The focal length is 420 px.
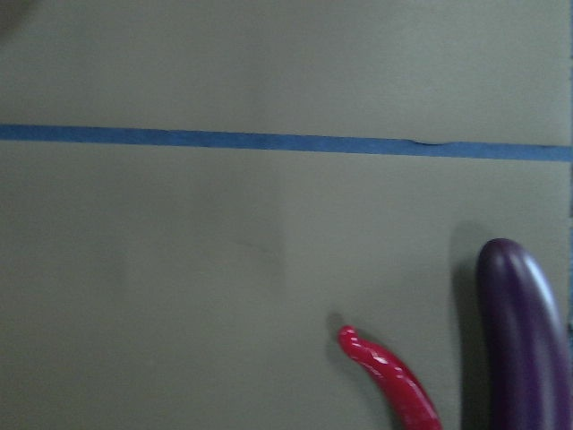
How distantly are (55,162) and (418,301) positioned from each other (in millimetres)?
237

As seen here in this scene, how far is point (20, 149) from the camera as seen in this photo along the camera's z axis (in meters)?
0.251

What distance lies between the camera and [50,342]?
0.246 meters

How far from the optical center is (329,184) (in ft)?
0.850

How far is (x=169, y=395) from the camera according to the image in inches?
9.74

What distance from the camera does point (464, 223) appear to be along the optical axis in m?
0.262

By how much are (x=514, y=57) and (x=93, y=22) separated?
0.267m

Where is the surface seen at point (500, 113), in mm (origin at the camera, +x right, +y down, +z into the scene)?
(136, -67, 266)

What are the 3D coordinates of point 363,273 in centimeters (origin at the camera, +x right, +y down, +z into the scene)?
(4.8, 3.5, 25.7)

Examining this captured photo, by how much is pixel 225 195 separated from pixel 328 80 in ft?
0.319

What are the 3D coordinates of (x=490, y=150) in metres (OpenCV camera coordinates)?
(0.129, -0.043, 0.265)

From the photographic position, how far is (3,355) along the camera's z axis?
24.4 centimetres

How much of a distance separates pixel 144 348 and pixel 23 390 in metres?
0.074

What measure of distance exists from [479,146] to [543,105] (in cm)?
5.1

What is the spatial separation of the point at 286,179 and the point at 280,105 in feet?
0.153

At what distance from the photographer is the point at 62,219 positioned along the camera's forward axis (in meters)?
0.250

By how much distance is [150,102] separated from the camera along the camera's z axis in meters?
0.256

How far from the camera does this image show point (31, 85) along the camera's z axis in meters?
0.253
